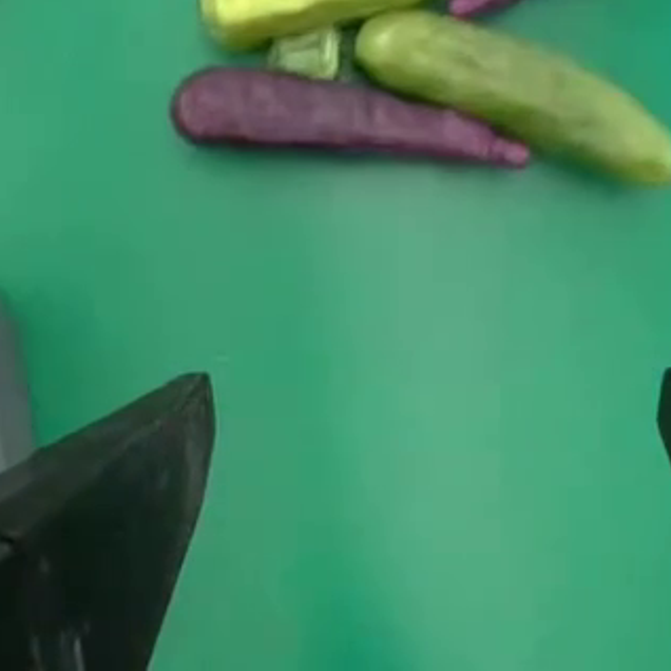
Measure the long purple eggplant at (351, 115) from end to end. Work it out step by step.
Real size: about 14.0 cm
Endpoints: (174, 102), (483, 125)
Size in pixels = sqrt((483 - 174)^2 + (125 - 102)^2) = 310 px
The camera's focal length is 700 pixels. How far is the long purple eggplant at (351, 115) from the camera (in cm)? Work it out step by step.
Distance from the camera = focal length * real size / size in pixels = 700 * 14.0 / 310 = 31.6 cm
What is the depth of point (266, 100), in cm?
30.9
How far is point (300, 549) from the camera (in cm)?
34.6
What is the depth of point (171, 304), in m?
0.34
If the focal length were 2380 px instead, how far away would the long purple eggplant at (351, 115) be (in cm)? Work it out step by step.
Distance from the camera = focal length * real size / size in pixels = 2380 * 14.0 / 310 = 107.5 cm
